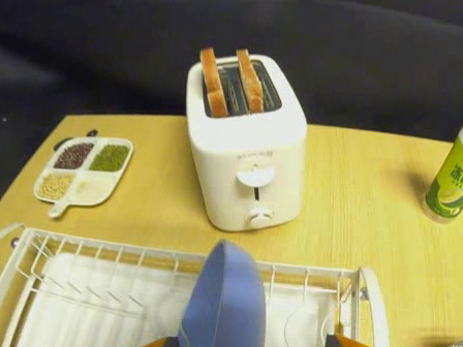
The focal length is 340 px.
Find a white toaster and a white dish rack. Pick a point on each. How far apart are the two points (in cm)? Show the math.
White toaster: pixel (246, 145), depth ≈ 30.7 cm
White dish rack: pixel (86, 300), depth ≈ 33.2 cm
Offset in the image plane ≈ 25.9 cm
Depth offset = 33.2 − 30.7 = 2.5 cm
Total distance = √(offset in the image plane² + depth offset²) = √(25.9² + 2.5²) = 26.0 cm
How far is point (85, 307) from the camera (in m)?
0.326
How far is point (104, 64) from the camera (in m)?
0.535
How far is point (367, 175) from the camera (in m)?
0.482
